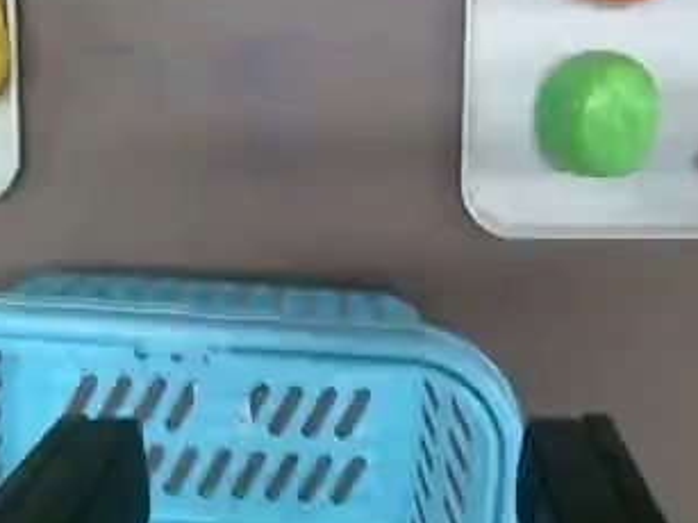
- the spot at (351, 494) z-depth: 60.3 cm
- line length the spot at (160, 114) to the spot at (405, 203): 16.1 cm
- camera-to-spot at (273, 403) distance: 58.6 cm
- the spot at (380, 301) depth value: 53.6 cm
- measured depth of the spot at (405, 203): 55.3 cm
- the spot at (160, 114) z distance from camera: 54.0 cm
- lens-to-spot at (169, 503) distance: 60.4 cm
